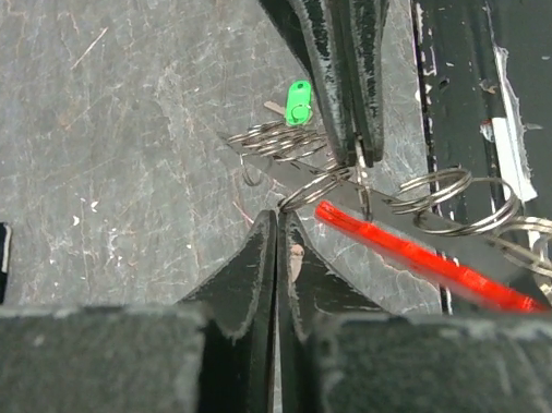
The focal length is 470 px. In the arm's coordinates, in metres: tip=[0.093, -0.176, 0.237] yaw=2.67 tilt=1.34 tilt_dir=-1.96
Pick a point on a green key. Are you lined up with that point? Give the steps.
Green key: pixel (300, 111)
Spot straight below the gripper: (394, 312)
Gap right in the picture ≈ -0.065 m
Gap up in the picture ≈ 0.182 m
Picture right, in the arm's axes = (cos(yaw), sin(yaw)) = (cos(2.67), sin(2.67)) = (-0.891, 0.454)
Picture up, in the arm's axes = (-sin(yaw), cos(yaw)) = (-0.454, -0.891)
Move = gap right × picture right + gap up × picture up = -0.065 × (-0.891, 0.454) + 0.182 × (-0.454, -0.891) = (-0.025, -0.192) m
New position = tip + move = (0.093, -0.176) + (-0.025, -0.192) = (0.068, -0.368) m
Length of the move = √((-0.025)² + (-0.192)²) = 0.194 m
Lined up (within 0.02 m)? 0.194 ≥ 0.02, so no
